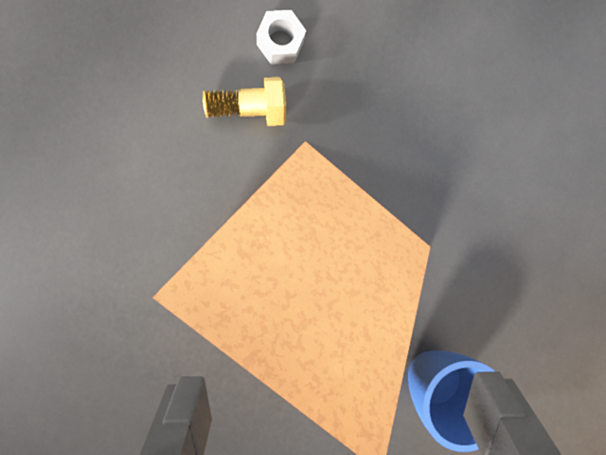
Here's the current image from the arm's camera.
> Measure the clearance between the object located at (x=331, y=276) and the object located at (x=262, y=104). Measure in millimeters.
17
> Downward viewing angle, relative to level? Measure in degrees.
84
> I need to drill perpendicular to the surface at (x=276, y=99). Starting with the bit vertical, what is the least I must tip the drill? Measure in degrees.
0
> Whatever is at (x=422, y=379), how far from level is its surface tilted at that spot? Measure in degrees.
85
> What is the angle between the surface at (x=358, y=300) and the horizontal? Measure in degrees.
43
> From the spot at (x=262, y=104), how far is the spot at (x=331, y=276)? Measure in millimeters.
107
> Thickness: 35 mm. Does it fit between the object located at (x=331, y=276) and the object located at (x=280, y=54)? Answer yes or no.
Yes.
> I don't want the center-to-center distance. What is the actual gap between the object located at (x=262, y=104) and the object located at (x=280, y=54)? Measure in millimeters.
13
